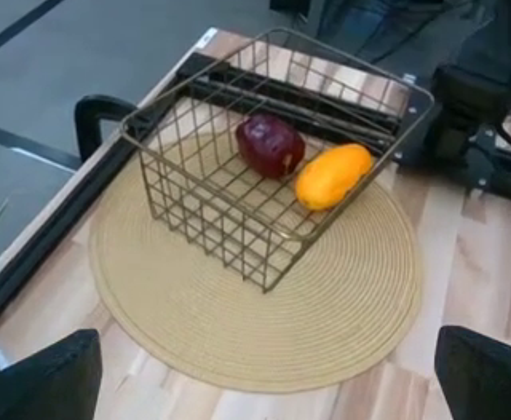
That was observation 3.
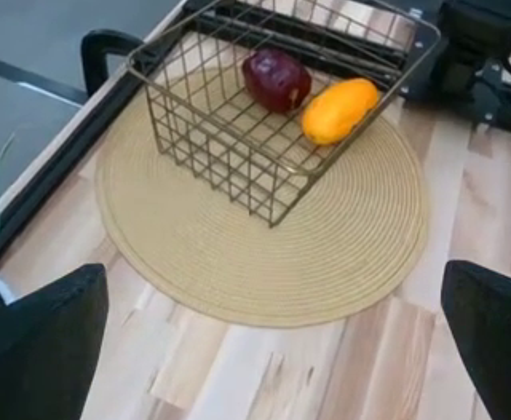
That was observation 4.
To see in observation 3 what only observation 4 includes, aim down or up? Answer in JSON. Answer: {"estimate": "down"}
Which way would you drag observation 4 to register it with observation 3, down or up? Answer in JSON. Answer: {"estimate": "down"}
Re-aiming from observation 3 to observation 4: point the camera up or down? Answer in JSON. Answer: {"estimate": "down"}
